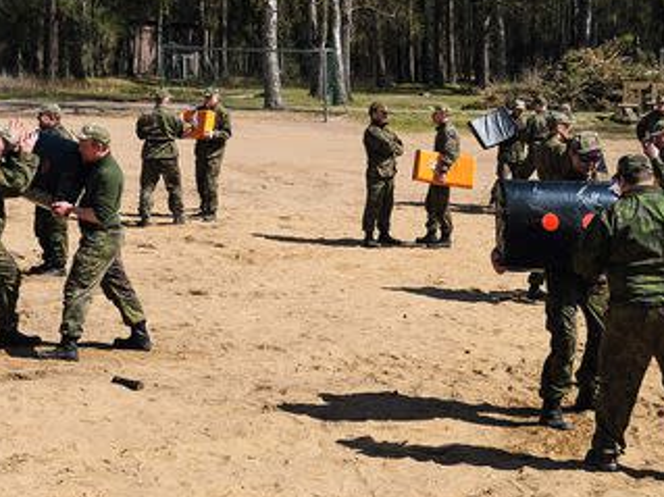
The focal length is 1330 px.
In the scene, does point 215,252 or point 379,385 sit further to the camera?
point 215,252

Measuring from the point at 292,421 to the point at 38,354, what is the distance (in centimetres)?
237

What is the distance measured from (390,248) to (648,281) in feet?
28.1

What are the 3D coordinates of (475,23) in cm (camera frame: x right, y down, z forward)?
(642, -1003, 5863)

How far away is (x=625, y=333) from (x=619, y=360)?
160 mm

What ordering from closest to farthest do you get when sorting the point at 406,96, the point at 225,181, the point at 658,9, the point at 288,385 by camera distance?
the point at 288,385 < the point at 225,181 < the point at 406,96 < the point at 658,9

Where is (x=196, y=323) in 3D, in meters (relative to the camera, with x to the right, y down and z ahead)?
(-1.17, 0.64, 11.55)

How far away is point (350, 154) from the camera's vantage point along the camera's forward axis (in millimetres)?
27057

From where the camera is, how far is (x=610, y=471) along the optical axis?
7814 mm

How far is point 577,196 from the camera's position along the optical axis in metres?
8.43

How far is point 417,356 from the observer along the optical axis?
10.5m

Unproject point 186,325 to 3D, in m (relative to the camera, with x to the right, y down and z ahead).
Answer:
(-1.25, 0.65, 11.46)

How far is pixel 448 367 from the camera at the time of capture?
402 inches

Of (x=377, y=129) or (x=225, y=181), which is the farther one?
(x=225, y=181)

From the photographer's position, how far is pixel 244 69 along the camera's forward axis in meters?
45.9

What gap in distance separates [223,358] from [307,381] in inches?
35.6

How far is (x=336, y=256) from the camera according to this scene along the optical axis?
1525cm

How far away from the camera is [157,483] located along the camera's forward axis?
7477mm

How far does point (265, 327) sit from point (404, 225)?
6.55 metres

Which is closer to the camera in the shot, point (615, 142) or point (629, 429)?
point (629, 429)

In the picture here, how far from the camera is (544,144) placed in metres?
12.9

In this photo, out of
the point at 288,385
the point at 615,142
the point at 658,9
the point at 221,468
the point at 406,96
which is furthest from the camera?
the point at 658,9

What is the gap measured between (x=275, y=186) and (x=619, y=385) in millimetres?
14409
